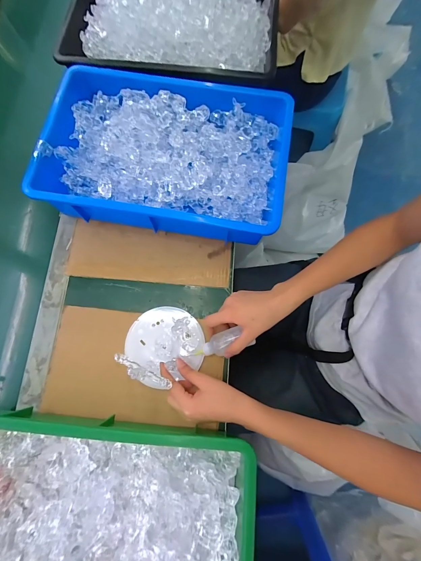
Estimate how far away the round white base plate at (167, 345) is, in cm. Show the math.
Opposite edges: (121, 356), (203, 356)
Physical span ~ 13.5 cm
Span in pixels = 203 - 121 = 82 px
Focal length ~ 260 px
Depth = focal length * physical span / span in pixels = 260 * 13.5 / 82 = 42.8 cm
